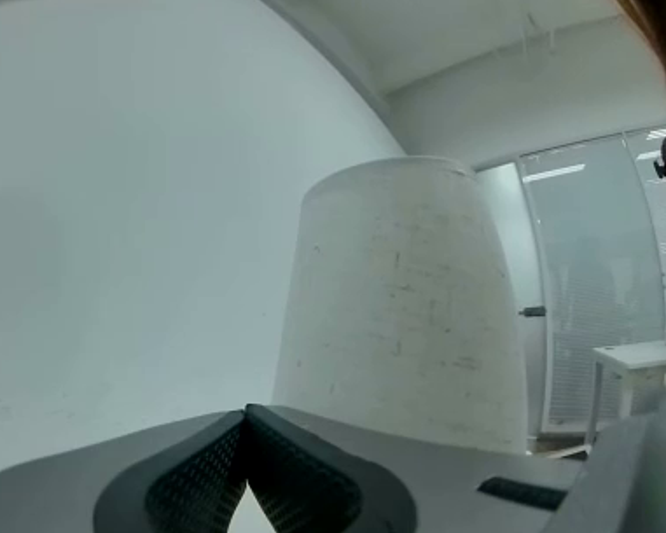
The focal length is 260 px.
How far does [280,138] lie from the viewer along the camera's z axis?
0.857 m

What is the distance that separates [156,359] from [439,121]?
3.038m

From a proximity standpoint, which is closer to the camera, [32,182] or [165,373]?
[32,182]

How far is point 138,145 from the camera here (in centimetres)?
44.1

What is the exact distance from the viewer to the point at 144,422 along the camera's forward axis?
391mm

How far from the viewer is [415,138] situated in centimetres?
263.4

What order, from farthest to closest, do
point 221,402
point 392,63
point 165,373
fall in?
point 392,63 → point 221,402 → point 165,373

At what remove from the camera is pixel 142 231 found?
440mm

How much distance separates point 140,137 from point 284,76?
0.726 metres

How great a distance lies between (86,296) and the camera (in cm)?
33.5

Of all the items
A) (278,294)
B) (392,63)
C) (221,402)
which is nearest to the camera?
(221,402)

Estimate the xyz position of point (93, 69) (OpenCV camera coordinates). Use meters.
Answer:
(-0.483, -0.458, 0.344)

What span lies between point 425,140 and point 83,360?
3.034 m

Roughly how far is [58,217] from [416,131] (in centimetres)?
298.3

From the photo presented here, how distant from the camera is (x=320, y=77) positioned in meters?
1.199

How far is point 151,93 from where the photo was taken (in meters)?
0.467

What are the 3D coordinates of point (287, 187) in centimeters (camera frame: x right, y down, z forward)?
(-14.3, -26.3, 85.3)

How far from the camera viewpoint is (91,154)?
1.161ft

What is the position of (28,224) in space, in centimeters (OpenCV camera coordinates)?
(-49.9, -8.2, 25.4)

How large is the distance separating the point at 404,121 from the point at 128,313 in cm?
300.9

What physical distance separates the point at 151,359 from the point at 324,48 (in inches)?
87.39

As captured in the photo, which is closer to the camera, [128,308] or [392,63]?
[128,308]

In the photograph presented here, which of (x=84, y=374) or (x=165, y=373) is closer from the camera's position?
(x=84, y=374)
